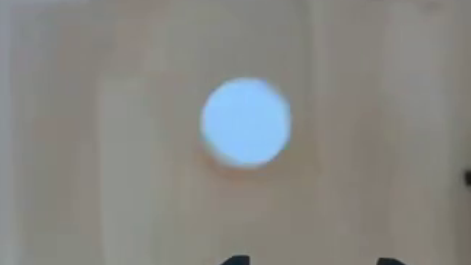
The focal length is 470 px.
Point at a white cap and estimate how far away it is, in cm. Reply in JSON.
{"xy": [245, 123], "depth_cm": 24.0}
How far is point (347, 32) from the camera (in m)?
0.324
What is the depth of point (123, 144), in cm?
29.3
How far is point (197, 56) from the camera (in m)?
0.305
